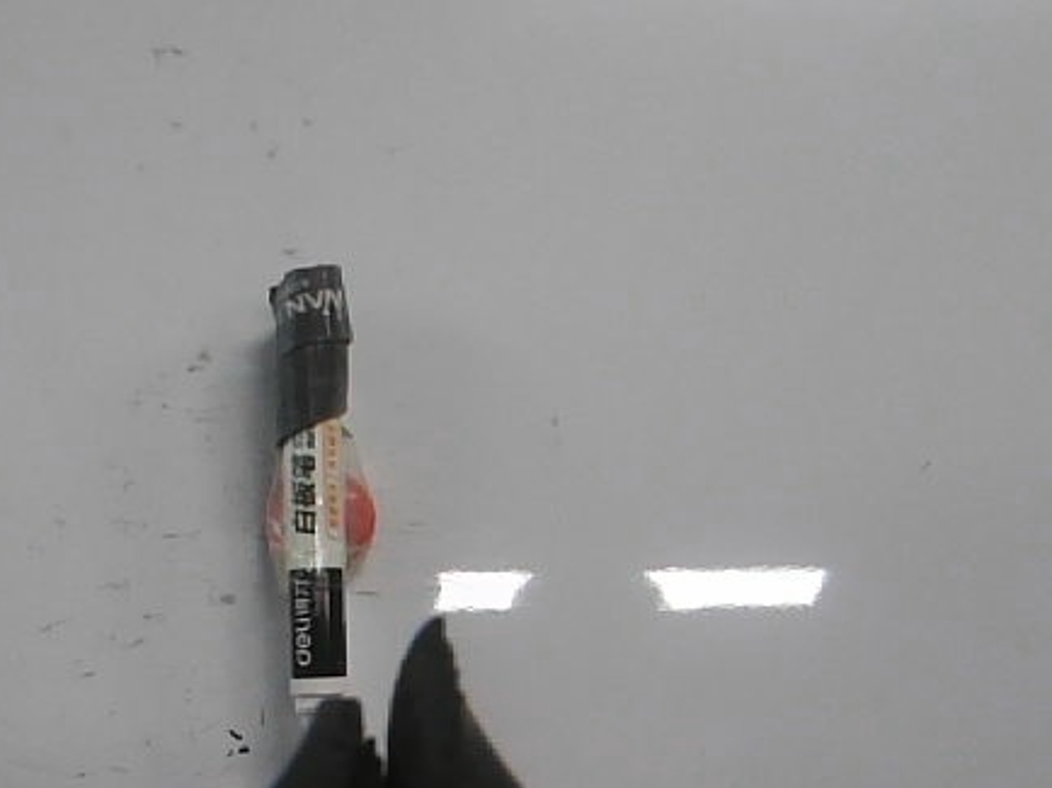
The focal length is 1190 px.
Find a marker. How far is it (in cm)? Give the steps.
Pixel: (316, 507)
Opposite edges: (272, 489), (367, 489)
Apparent span = 367 - 272 = 95 px
Real span: about 2.5 cm
Distance from the camera = focal length * real span / apparent span = 1190 * 2.5 / 95 = 31.3 cm
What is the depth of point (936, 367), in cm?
34.4
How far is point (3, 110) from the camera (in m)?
0.348
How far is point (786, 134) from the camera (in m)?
0.353
